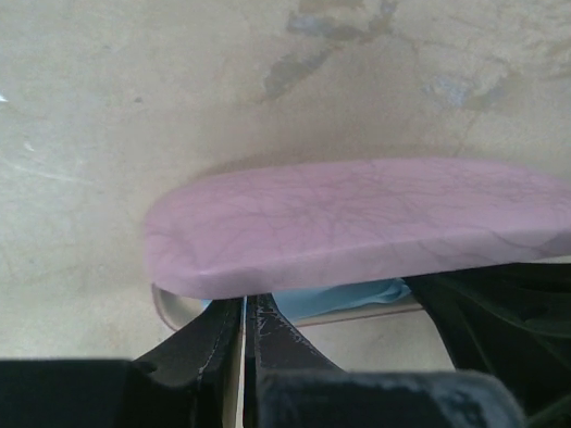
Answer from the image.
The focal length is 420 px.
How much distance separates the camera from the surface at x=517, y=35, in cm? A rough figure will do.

Its depth is about 20 cm.

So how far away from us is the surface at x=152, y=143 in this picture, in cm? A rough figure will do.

Close to 17 cm.

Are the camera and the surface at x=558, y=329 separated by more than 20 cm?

No.

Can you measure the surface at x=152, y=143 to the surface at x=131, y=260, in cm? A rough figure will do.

Estimated: 5 cm.

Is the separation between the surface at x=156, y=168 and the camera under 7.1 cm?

No.

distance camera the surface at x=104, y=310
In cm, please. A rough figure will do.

That's 18 cm.

